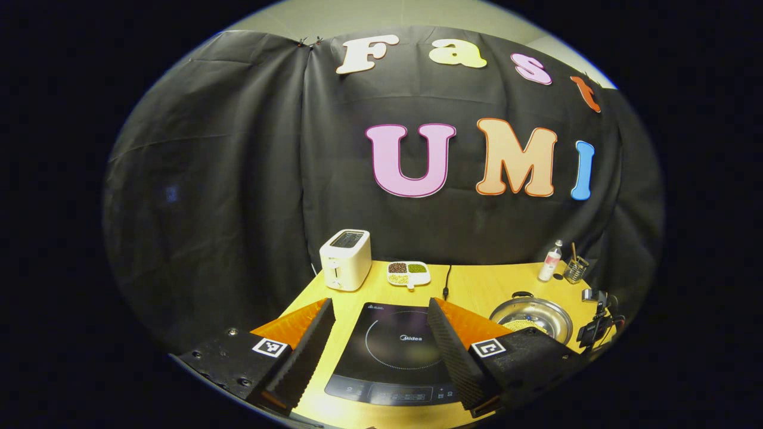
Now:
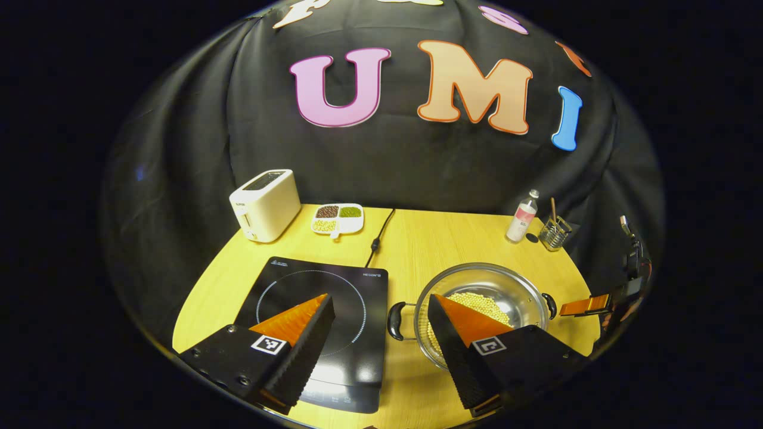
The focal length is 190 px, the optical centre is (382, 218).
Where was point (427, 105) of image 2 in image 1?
[483, 182]
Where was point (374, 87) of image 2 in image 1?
[443, 163]
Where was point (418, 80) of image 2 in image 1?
[476, 158]
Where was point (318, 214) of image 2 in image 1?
[390, 270]
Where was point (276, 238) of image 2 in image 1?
[358, 287]
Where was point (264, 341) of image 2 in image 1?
on the gripper
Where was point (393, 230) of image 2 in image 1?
[453, 281]
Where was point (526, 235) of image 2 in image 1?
[553, 275]
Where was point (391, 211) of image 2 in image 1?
[448, 267]
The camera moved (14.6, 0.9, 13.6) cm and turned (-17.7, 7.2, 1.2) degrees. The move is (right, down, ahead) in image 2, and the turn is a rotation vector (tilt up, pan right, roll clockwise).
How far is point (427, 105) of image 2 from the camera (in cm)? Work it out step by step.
Same point in image 1: (483, 182)
Lens distortion: too large to triangulate
Depth by eye ≈ 41.5 cm
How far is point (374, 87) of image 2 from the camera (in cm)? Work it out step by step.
Same point in image 1: (443, 163)
Lens distortion: too large to triangulate
Depth by eye ≈ 39.7 cm
